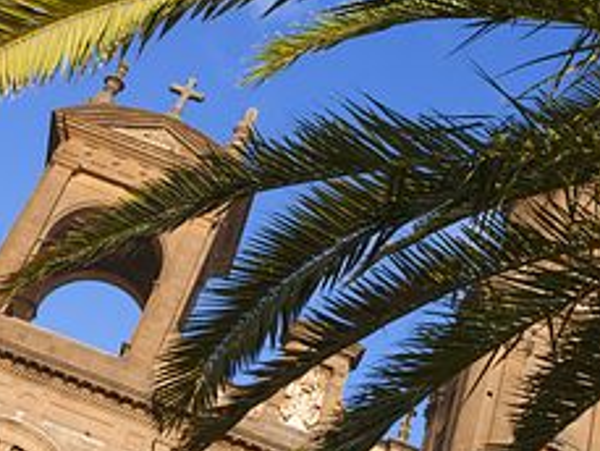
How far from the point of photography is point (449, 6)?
6.52 m

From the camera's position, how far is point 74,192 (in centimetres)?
3212

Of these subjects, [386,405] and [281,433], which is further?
[281,433]

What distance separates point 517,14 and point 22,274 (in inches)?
119

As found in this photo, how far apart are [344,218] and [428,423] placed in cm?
2518

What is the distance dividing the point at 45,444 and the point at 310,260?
69.6 ft

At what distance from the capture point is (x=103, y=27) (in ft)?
22.3

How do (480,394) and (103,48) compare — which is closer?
(103,48)

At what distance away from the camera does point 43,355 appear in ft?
93.5

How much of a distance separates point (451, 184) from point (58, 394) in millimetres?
22685

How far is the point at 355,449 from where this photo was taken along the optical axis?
7974 mm

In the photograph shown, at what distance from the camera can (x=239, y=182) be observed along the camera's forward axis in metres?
7.42

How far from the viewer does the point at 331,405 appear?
98.6 feet

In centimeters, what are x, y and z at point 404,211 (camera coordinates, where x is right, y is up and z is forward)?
(54, 7, 702)

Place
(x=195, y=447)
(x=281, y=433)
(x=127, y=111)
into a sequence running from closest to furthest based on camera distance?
(x=195, y=447), (x=281, y=433), (x=127, y=111)

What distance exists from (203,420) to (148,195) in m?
1.31

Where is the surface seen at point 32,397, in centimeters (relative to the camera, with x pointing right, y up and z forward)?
(-543, -349, 2827)

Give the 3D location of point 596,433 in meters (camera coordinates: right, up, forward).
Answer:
(6.48, -4.55, 29.79)

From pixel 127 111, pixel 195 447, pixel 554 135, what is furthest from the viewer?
pixel 127 111

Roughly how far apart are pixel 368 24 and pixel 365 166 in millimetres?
792

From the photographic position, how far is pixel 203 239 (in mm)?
31652

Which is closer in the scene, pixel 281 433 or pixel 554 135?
pixel 554 135

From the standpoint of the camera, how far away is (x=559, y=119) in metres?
7.02
